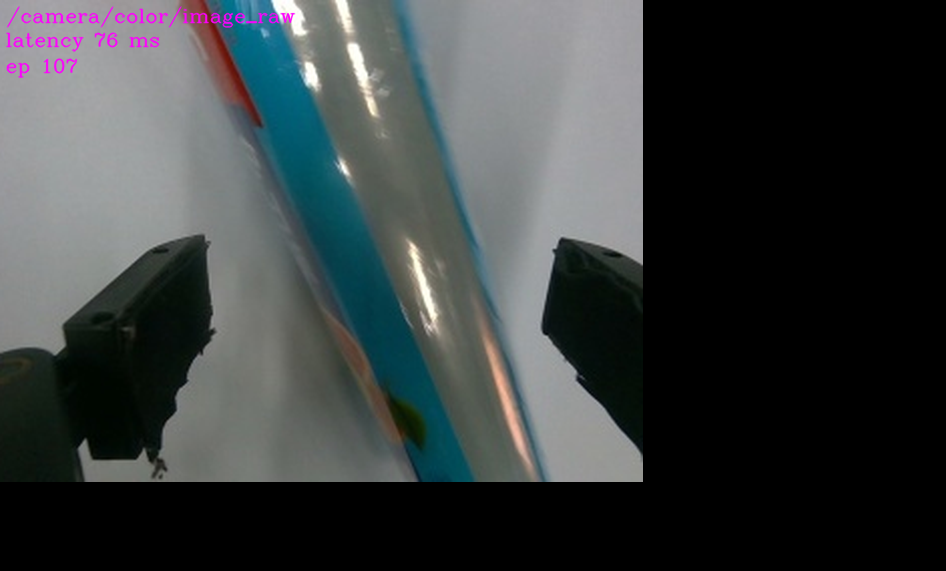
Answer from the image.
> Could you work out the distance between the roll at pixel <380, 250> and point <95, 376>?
approx. 6.8 cm
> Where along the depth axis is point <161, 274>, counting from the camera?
approx. 7.9 cm
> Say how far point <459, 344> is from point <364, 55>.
approx. 8.0 cm
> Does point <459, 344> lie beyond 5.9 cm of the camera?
yep
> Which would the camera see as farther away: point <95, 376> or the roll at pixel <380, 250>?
the roll at pixel <380, 250>
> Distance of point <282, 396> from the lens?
approx. 19.1 cm
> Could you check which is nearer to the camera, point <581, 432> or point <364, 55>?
point <364, 55>
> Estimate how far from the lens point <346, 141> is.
approx. 10.1 cm
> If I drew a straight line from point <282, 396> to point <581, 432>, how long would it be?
approx. 18.5 cm
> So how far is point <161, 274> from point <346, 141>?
approx. 5.0 cm
